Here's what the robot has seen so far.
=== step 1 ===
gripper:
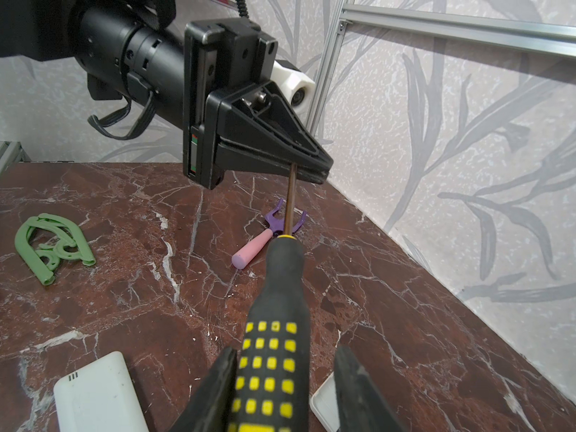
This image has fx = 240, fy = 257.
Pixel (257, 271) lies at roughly 397 mm from the camera.
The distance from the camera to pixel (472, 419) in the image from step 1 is 303 mm.
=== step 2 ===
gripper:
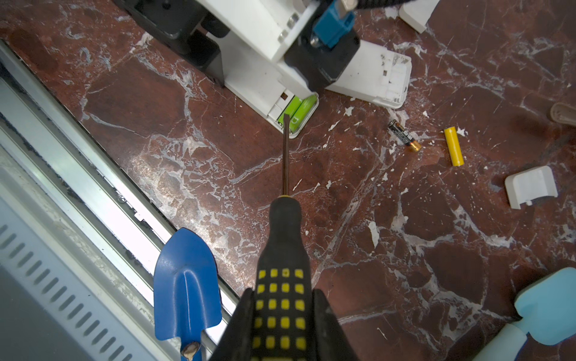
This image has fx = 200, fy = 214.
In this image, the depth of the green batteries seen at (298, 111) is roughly 209 mm.
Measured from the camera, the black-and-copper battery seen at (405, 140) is 231 mm away.
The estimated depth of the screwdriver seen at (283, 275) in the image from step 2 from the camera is 74 mm.
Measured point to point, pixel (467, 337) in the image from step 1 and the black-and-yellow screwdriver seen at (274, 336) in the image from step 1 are 466 mm apart.
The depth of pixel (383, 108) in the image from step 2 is 236 mm.
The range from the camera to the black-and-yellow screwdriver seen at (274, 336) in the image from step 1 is 75 mm.
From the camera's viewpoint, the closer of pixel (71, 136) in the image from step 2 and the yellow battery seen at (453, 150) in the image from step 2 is pixel (71, 136) in the image from step 2.
